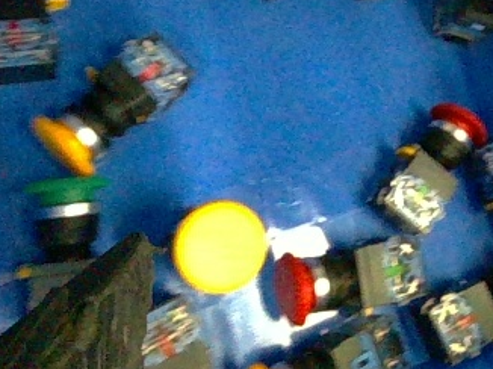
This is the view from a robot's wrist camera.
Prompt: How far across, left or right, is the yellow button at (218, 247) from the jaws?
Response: 6.0 cm left

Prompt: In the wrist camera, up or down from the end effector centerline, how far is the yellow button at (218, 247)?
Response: 11.4 cm down

